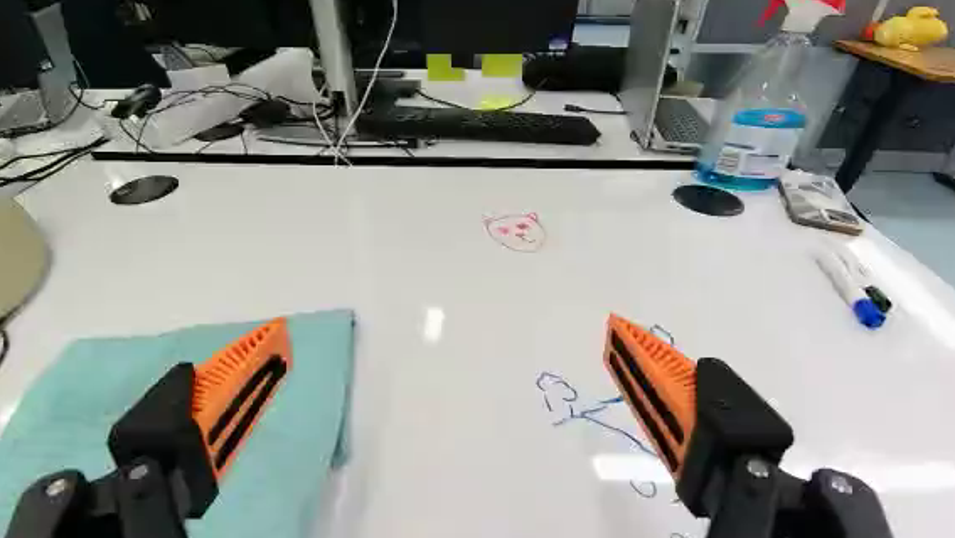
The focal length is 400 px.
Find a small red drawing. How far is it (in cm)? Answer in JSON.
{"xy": [516, 231], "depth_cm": 51.4}
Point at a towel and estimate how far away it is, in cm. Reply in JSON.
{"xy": [280, 476], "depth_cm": 25.9}
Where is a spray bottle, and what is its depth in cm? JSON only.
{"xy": [763, 98], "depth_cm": 53.9}
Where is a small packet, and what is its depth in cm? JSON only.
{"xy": [819, 203], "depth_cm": 54.8}
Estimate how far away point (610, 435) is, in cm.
29.6
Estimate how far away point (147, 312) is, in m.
0.391
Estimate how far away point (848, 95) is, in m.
2.408
